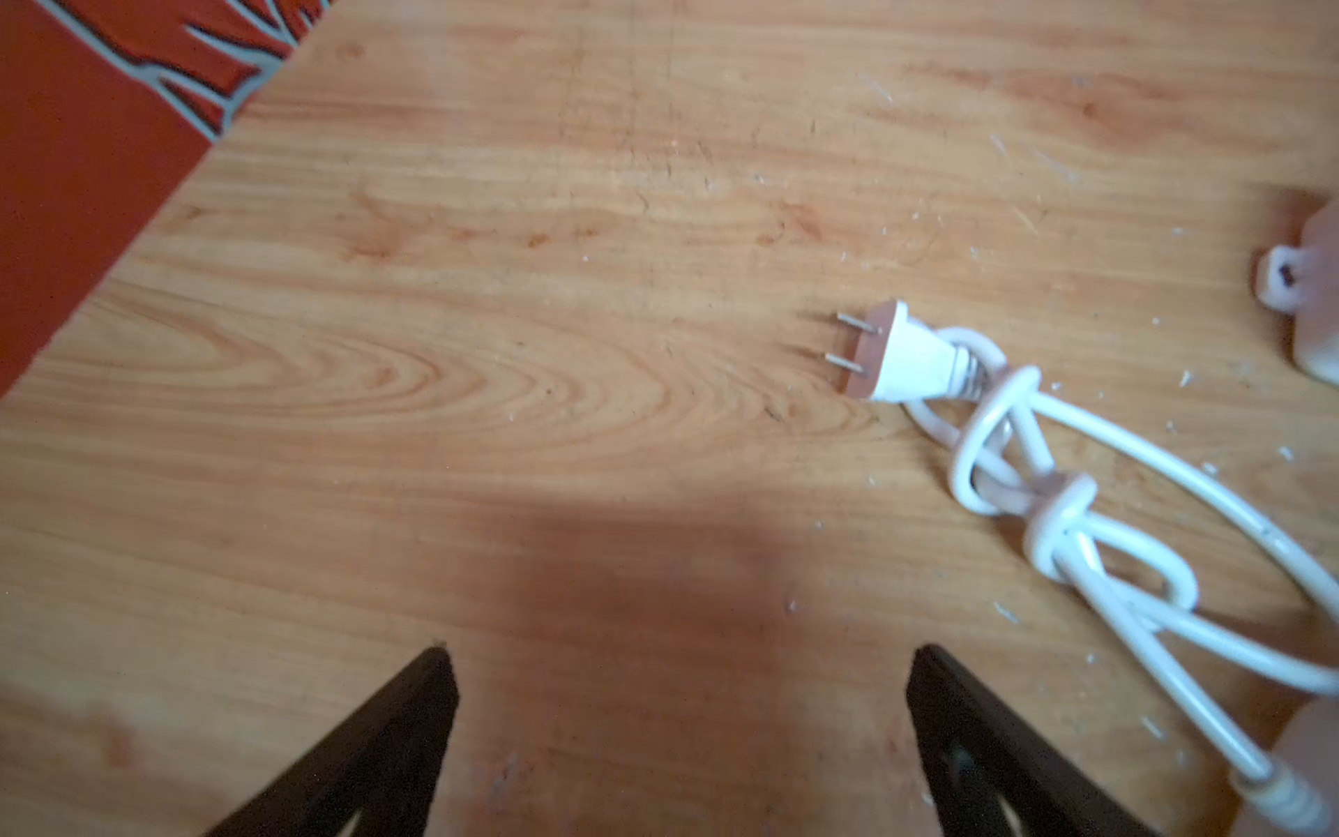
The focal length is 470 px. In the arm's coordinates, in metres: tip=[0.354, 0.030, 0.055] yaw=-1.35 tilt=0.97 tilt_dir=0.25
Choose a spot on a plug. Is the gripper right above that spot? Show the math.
Plug: at (909, 364)
Going straight down, the gripper lands at: (681, 676)
Gap right in the image ~ 0.072 m
Gap up in the image ~ 0.080 m
Image right, in the arm's axes = (cos(yaw), sin(yaw)) = (cos(-1.35), sin(-1.35)) = (0.219, -0.976)
Image up, in the arm's axes = (-sin(yaw), cos(yaw)) = (0.976, 0.219)
Move = gap right * image right + gap up * image up = 0.072 * (0.219, -0.976) + 0.080 * (0.976, 0.219) = (0.094, -0.053) m
New position = tip + move = (0.354, 0.030) + (0.094, -0.053) = (0.448, -0.023) m
Length of the move = sqrt(0.094**2 + (-0.053)**2) = 0.108 m
Lined up (within 0.02 m)? 0.108 >= 0.02, so no
